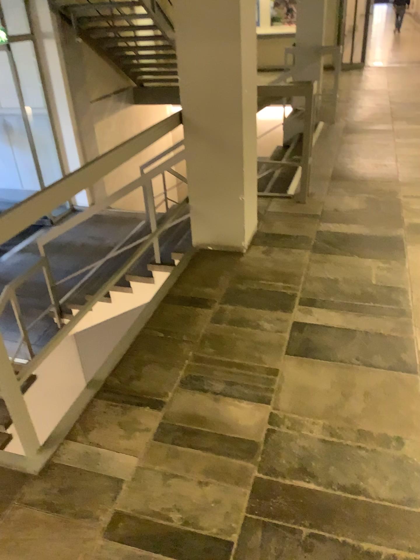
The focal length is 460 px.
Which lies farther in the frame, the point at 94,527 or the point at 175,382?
the point at 175,382

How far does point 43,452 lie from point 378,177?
3670 millimetres

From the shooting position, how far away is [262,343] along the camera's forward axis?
227cm

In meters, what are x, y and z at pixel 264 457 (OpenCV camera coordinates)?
(0.20, 0.67, 1.69)

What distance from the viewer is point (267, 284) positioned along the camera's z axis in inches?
108

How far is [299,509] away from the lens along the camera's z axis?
4.96 feet

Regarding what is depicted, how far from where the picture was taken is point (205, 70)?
2.59 metres

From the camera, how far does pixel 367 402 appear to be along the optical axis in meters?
1.90

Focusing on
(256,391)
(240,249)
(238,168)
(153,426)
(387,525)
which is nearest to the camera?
(387,525)

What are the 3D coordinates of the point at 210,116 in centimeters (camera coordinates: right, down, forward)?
(1, -92, 271)

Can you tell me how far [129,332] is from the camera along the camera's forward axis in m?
2.38

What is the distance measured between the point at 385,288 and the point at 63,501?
1.96 metres

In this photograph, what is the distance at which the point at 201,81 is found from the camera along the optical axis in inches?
103

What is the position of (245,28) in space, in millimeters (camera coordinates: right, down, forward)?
(194, -1324, 2506)

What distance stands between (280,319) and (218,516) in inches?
44.4

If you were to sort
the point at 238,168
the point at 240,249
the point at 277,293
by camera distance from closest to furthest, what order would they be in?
1. the point at 277,293
2. the point at 238,168
3. the point at 240,249

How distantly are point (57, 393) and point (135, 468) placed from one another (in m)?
0.53

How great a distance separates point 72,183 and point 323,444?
139 centimetres

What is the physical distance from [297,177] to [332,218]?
0.98 meters

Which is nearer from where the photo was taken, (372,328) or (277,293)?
(372,328)

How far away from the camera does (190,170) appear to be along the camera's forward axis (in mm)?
2941

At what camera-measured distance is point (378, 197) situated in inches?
152
